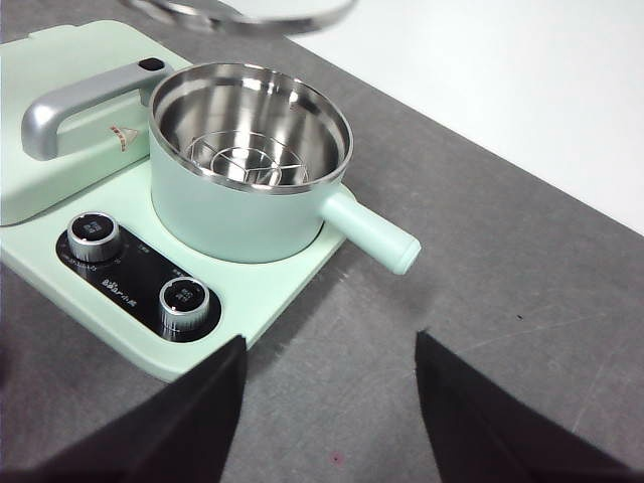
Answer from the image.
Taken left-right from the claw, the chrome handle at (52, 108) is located 199 millimeters to the left.
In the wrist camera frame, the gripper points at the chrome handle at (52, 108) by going up.
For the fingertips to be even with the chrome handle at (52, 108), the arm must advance 234 millimeters.
